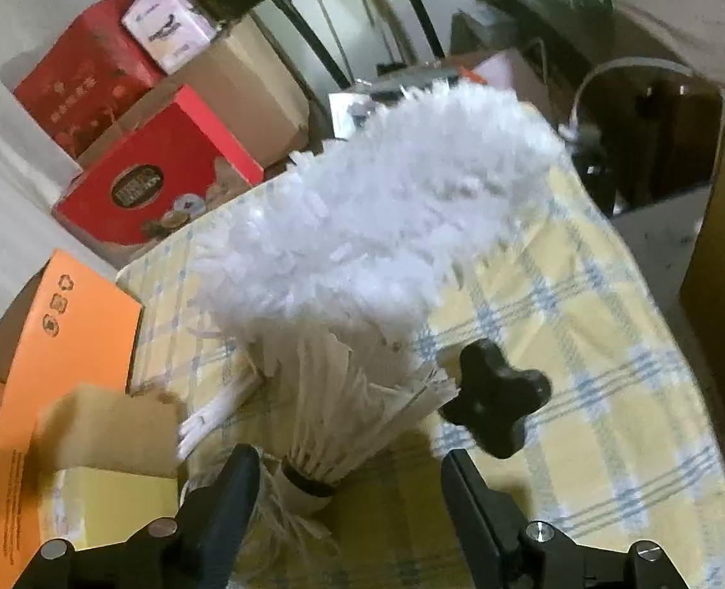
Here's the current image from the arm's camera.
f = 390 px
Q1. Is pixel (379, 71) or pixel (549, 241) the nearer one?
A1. Pixel (549, 241) is nearer.

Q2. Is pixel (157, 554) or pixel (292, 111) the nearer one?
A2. Pixel (157, 554) is nearer.

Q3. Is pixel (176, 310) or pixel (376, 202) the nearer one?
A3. Pixel (376, 202) is nearer.

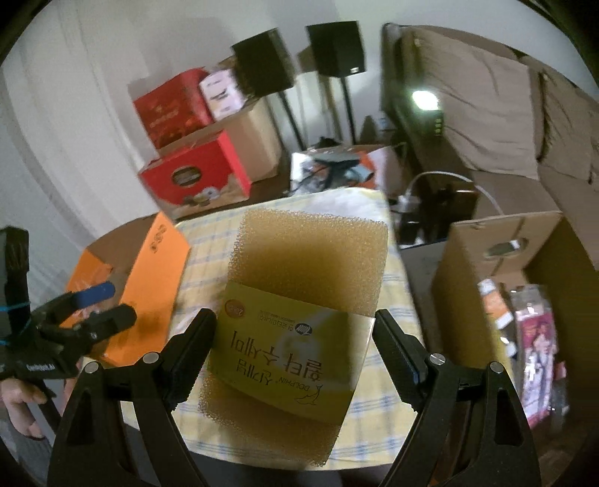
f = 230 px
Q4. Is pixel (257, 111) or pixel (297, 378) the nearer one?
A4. Pixel (297, 378) is nearer.

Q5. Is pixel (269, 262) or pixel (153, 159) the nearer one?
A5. Pixel (269, 262) is nearer.

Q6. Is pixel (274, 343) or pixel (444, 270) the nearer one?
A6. Pixel (274, 343) is nearer.

